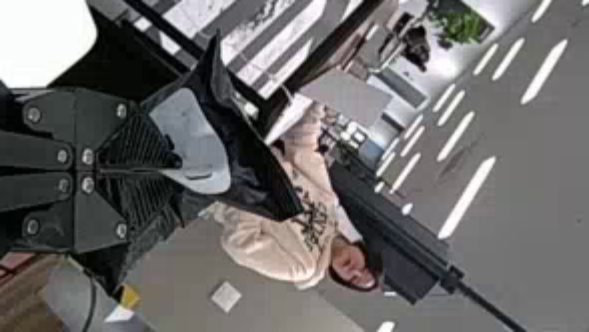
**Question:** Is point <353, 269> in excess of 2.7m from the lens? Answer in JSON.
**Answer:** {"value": false}

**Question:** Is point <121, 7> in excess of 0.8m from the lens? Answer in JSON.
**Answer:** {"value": true}

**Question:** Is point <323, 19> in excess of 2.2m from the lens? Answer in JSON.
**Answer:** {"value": true}

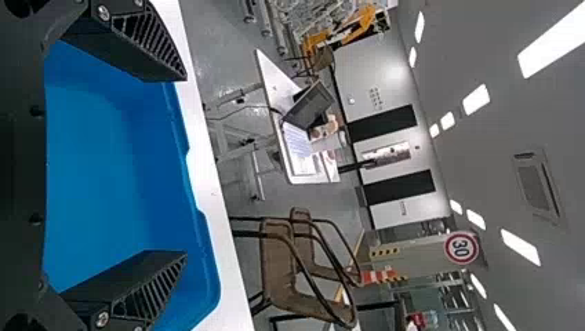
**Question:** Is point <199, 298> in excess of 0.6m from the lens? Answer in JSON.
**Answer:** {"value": false}

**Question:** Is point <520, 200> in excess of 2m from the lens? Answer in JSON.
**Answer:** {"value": true}

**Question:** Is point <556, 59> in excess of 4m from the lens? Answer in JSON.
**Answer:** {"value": false}

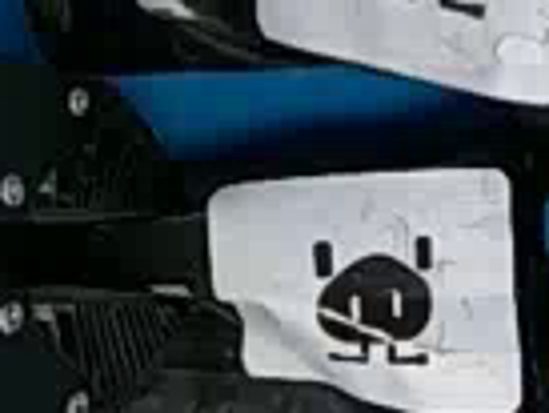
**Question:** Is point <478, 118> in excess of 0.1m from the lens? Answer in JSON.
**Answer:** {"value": true}

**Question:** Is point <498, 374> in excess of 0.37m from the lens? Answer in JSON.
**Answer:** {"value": false}

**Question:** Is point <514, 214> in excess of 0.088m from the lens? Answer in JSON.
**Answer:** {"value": true}

